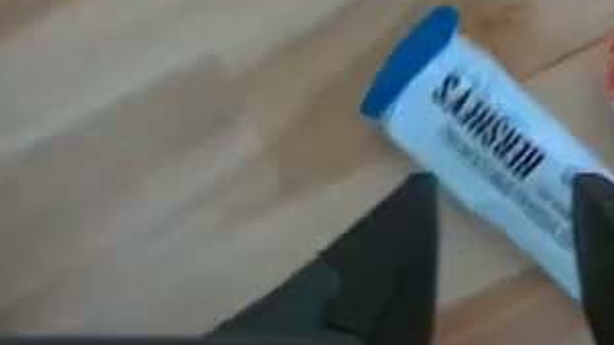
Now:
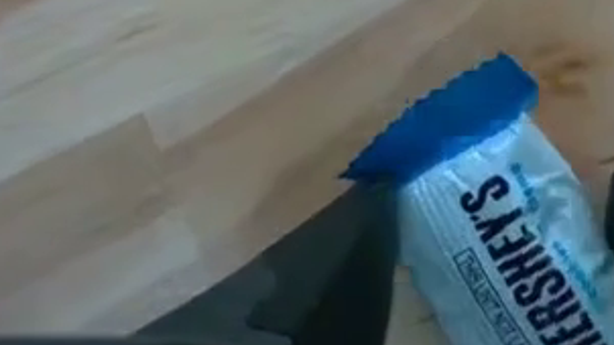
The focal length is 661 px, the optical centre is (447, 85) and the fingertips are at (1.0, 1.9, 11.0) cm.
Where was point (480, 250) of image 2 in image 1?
[453, 122]
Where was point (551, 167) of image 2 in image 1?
[503, 73]
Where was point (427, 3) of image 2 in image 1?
out of view
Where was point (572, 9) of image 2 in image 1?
out of view
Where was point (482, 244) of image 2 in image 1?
[453, 118]
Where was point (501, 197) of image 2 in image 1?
[457, 84]
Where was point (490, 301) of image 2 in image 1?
[467, 152]
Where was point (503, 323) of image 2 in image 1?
[479, 163]
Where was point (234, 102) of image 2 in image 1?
[282, 40]
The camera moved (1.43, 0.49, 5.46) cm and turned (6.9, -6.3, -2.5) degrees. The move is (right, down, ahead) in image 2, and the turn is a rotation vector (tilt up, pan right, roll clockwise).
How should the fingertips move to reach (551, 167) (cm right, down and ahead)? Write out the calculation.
Match in image 1: (503, 73)
Lens distortion: small
Corrected for the turn = (503, 73) rotated by (-6.9, 6.3, 2.5) degrees = (576, 157)
Parallax in x = 576 - 551 = 25 px
Pixels from centre = 576 - 447 = 129 px
Depth = (focal length * move right - pixels from centre * move ahead) / parallax = (661 * 1.43 - 129 * 5.46) / 25 = (945.23 - 704.34) / 25 = 240.89 / 25 = 9.6 cm
Right of the camera = (x - centre x) * depth / focal length = (551 - 447) * 9.6 / 661 = 1.5 cm
Down from the camera = (y - centre y) * depth / focal length = (167 - 85) * 9.6 / 661 = 1.2 cm
From the fingertips = (right, down, depth) - fingertips = (1.5, 1.2, 9.6) - (1.0, 1.9, 11.0) = (0.5, -0.7, -1.4) cm
Between the fingers? maybe
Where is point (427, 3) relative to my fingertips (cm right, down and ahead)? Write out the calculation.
Match in image 1: out of view, so can't triangulate
Depth ≈ 11.1 cm
Right of the camera = (x - centre x) * depth / focal length = (427 - 447) * 11.1 / 661 = -0.3 cm
Down from the camera = (y - centre y) * depth / focal length = (3 - 85) * 11.1 / 661 = -1.4 cm
From the fingertips = (right, down, depth) - fingertips = (-0.3, -1.4, 11.1) - (1.0, 1.9, 11.0) = (-1.3, -3.3, 0.1) cm
Between the fingers? no
